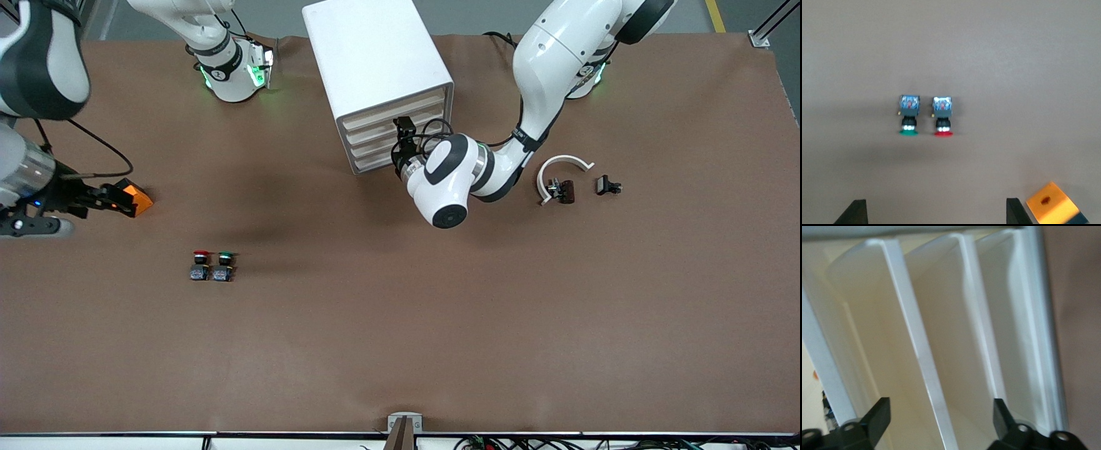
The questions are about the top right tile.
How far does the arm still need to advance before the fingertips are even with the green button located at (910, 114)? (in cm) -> 29.2 cm.
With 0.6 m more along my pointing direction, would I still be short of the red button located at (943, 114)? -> No.
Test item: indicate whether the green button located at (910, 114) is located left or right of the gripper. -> Left.
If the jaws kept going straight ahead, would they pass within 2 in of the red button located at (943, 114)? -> Yes.
